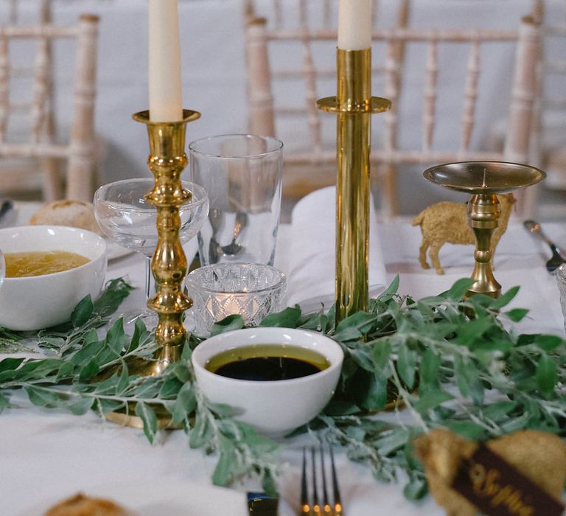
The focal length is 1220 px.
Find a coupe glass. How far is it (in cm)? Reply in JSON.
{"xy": [142, 222], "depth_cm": 103.4}
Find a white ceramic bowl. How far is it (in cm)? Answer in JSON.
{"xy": [270, 395], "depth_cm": 80.8}
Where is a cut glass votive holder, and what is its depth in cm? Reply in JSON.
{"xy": [233, 293], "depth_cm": 97.0}
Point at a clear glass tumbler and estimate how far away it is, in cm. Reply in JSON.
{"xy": [239, 196], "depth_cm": 111.9}
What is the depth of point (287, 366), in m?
0.857
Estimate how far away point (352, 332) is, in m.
0.880
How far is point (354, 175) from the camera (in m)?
0.892
